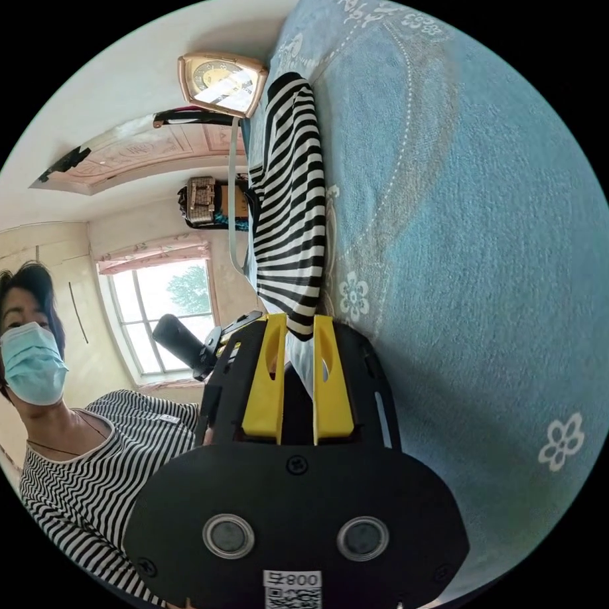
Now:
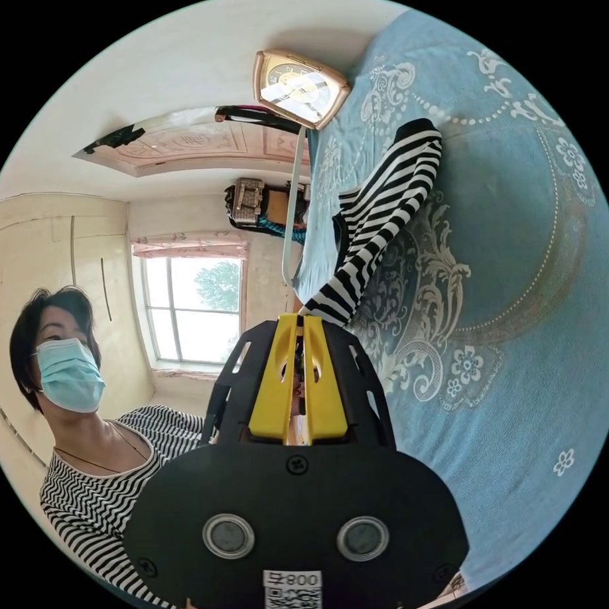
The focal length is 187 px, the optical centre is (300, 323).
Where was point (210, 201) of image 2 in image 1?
[166, 206]
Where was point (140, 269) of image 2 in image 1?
[108, 286]
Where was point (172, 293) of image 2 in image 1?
[143, 305]
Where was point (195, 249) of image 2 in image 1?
[157, 257]
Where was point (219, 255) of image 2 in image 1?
[182, 259]
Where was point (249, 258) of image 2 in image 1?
[213, 257]
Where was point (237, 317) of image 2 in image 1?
[212, 318]
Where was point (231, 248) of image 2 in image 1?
[192, 250]
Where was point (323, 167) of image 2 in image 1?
[254, 151]
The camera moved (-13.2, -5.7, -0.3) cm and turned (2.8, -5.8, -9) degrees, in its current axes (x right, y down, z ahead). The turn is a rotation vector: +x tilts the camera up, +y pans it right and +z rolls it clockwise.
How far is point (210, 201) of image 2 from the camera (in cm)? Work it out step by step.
In image 1: (166, 206)
Lens distortion: too large to triangulate
Depth: about 258.8 cm
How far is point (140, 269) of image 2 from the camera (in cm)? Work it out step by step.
In image 1: (108, 286)
Lens distortion: too large to triangulate
Depth: about 303.7 cm
